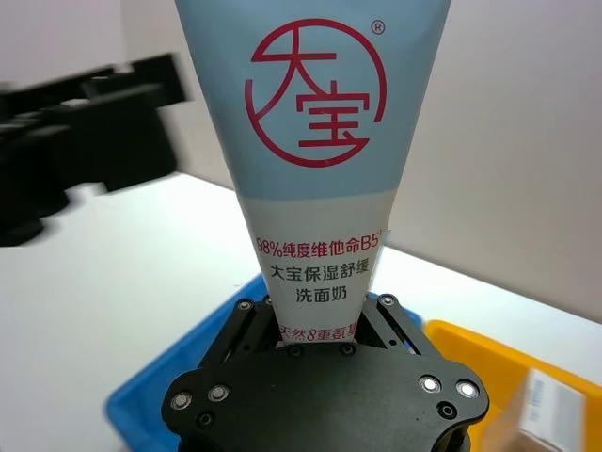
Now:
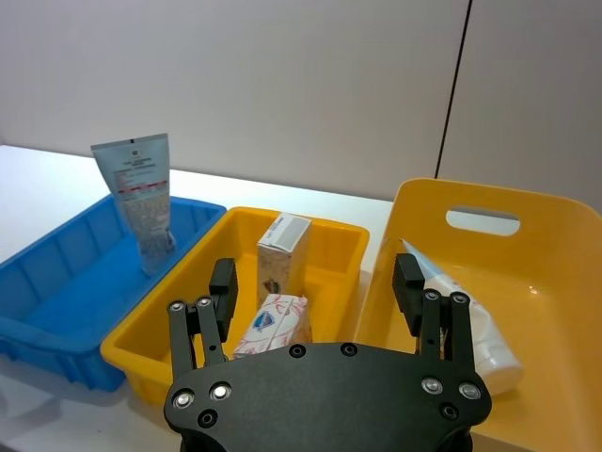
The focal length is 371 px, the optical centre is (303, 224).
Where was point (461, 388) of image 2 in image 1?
on the gripper
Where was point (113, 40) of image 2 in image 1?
hidden
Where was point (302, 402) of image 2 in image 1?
moved
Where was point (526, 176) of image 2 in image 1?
out of view
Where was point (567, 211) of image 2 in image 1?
out of view
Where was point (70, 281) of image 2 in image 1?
hidden
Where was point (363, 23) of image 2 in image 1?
out of view
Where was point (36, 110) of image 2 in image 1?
[187, 135]
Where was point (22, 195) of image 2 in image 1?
[163, 228]
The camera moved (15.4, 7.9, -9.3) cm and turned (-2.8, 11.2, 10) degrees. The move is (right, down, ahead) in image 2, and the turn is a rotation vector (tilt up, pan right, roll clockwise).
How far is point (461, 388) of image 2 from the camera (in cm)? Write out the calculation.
Match in image 1: it moves with the camera, so can't triangulate
Depth ~ 10.9 cm
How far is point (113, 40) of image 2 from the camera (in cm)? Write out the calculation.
Match in image 1: hidden, so can't triangulate
Depth ~ 60.1 cm
